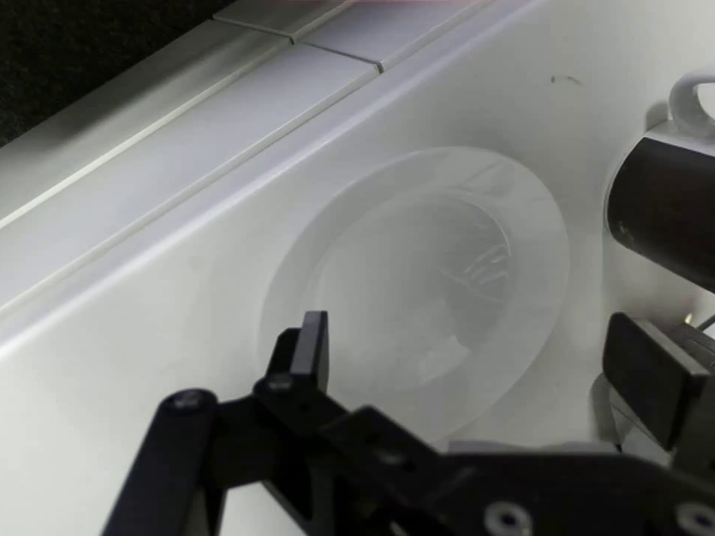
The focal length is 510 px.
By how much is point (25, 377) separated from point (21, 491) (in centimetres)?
6.7

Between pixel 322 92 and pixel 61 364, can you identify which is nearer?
pixel 61 364

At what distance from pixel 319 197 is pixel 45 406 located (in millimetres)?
157

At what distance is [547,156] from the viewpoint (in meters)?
0.277

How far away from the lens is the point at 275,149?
0.247m

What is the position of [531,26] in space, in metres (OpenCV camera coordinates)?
(0.082, -0.115, 0.240)

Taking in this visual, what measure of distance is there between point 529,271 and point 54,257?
275 millimetres

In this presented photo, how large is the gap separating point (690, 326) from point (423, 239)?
25.7 cm

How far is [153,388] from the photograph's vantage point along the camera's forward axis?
0.250 m

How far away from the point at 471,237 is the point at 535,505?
21.2 cm

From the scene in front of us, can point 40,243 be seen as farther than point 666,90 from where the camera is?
Yes

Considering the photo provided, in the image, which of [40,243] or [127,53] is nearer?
[40,243]

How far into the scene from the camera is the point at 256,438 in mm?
110

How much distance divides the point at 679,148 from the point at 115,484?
35.0 cm

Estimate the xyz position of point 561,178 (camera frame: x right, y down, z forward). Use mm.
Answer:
(116, -51, 287)

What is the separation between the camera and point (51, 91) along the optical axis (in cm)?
93.3

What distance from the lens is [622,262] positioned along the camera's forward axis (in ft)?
1.122

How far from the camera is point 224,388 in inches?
10.43

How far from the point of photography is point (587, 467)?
0.082 m

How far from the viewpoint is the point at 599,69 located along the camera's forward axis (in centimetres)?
26.4

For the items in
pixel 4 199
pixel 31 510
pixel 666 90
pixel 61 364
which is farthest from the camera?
pixel 4 199

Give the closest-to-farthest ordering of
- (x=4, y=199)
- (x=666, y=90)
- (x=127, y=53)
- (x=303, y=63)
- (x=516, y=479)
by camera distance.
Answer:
1. (x=516, y=479)
2. (x=666, y=90)
3. (x=303, y=63)
4. (x=4, y=199)
5. (x=127, y=53)

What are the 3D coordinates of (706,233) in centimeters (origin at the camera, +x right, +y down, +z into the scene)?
(17.7, -1.8, 25.7)
